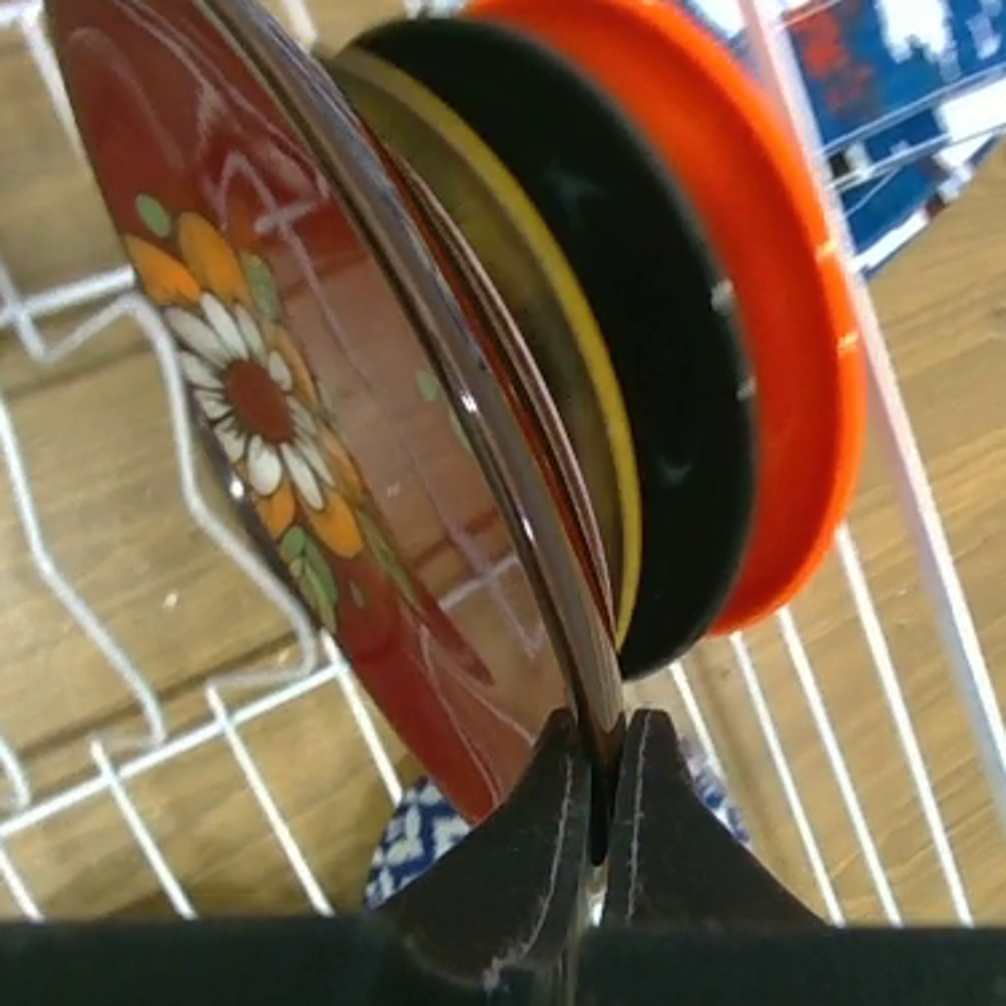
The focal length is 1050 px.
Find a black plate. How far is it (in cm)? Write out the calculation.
Location: (603, 191)
Edges: (478, 22), (727, 596)
Apparent size = sqrt((727 - 478)**2 + (596 - 22)**2) = 626 px
True size ~ 11.8 cm
Distance from the camera = focal length * true size / apparent size = 1050 * 11.8 / 626 = 19.8 cm
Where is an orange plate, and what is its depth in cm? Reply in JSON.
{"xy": [726, 140], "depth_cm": 18.9}
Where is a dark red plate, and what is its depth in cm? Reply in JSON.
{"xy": [346, 391], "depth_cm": 15.8}
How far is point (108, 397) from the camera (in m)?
0.273
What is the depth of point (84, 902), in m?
0.282
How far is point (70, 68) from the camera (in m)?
0.156
